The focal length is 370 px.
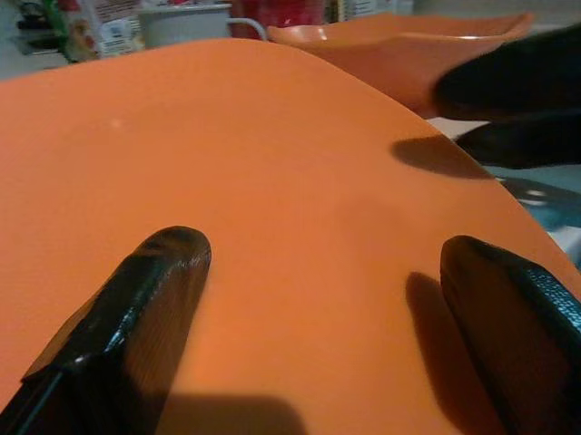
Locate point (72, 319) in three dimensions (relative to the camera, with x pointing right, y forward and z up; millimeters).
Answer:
(-38, 63, -18)

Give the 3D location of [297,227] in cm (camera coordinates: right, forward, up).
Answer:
(0.1, 11.8, -0.3)

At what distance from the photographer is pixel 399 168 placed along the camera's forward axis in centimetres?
14.2

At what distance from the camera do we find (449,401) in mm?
79

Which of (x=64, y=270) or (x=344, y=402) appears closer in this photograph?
(x=344, y=402)

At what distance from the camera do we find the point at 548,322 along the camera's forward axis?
6.2 cm

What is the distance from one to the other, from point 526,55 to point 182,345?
5.68 inches

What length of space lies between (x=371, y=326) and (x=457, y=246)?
29 mm

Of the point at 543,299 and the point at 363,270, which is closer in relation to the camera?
the point at 543,299

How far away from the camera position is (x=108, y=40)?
0.386 metres

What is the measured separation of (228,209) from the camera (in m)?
0.123

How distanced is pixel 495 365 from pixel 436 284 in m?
0.033

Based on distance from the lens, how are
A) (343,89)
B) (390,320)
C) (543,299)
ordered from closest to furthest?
(543,299) → (390,320) → (343,89)

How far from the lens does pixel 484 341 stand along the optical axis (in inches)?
2.98

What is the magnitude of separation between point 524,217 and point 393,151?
0.053m

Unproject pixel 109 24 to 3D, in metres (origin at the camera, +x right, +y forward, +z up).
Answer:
(-0.192, 0.381, 0.201)

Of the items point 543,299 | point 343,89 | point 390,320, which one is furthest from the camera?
point 343,89

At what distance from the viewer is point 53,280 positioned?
0.321ft

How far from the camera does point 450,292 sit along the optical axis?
89 mm

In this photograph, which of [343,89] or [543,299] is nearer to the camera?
[543,299]

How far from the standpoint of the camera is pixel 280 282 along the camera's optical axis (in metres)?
0.103

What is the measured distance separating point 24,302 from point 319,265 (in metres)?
0.077

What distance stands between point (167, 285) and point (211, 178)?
6.6 centimetres
